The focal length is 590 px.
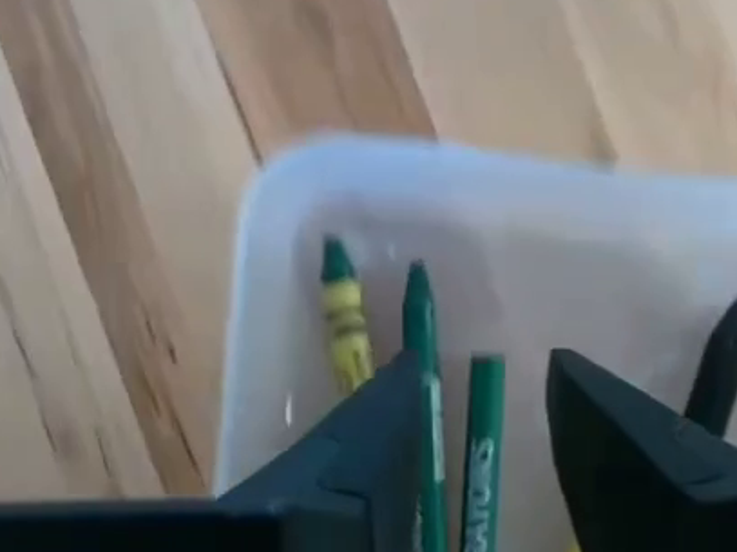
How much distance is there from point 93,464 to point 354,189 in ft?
0.279

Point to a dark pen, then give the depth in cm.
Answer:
(723, 364), 14.1 cm

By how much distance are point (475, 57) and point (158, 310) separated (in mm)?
98

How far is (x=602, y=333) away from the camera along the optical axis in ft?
0.471

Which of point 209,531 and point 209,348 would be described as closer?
point 209,531

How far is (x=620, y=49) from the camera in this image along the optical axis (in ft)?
0.492

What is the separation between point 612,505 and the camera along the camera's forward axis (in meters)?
0.072

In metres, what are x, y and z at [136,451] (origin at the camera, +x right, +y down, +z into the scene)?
(-0.051, 0.039, 0.137)

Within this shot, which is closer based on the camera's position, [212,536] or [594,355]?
[212,536]

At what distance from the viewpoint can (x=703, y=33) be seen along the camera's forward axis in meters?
0.152

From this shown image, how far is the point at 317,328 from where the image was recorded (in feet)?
0.461

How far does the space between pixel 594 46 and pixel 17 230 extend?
5.78 inches

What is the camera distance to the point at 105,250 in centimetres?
13.9

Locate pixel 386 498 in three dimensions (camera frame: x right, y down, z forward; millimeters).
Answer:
(2, 26, 69)

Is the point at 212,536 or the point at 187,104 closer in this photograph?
the point at 212,536

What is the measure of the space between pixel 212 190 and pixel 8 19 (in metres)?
0.059

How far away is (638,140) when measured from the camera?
0.149m

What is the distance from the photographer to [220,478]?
0.137m
